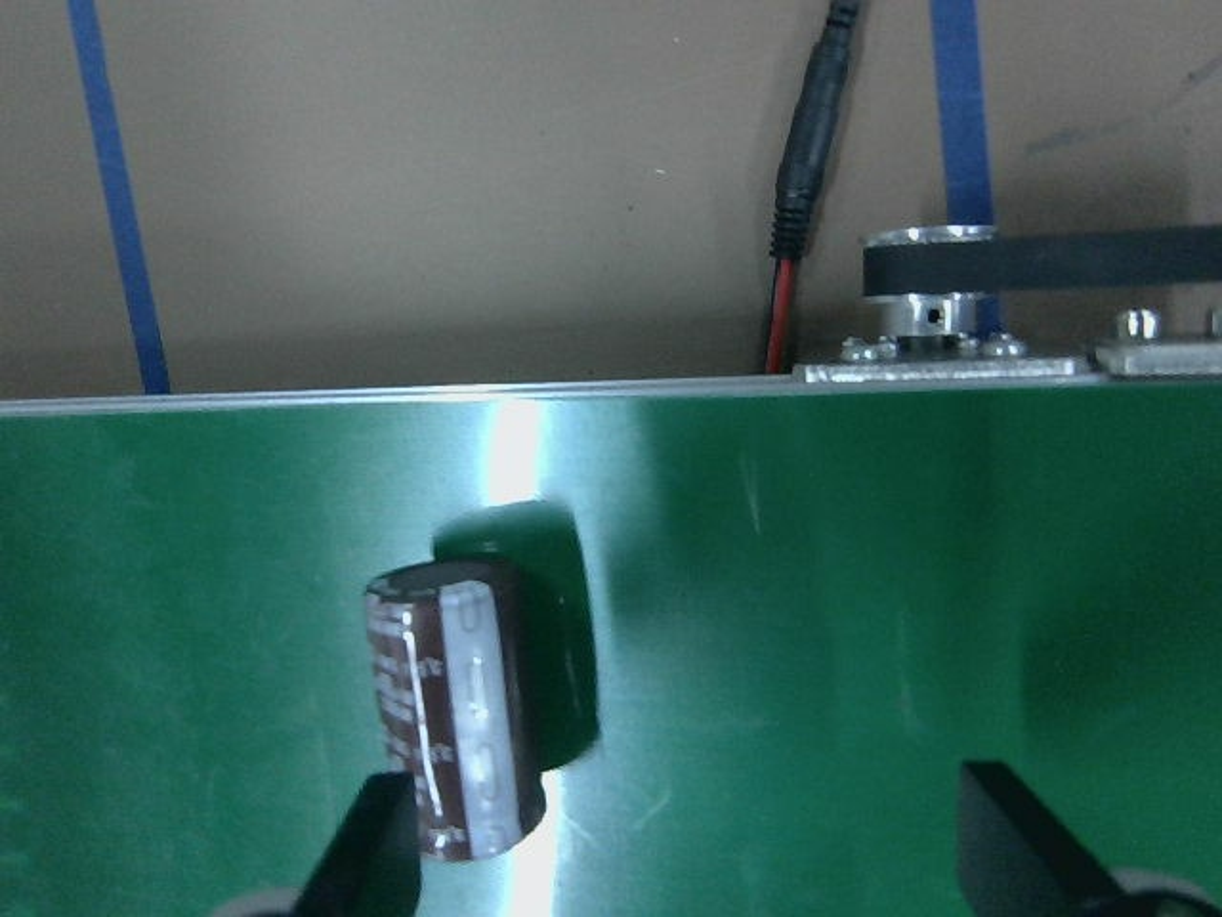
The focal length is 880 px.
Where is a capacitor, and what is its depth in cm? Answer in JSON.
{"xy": [440, 619], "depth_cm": 16.8}
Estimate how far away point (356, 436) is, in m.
0.187
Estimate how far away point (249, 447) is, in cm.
19.5
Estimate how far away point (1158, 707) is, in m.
0.153
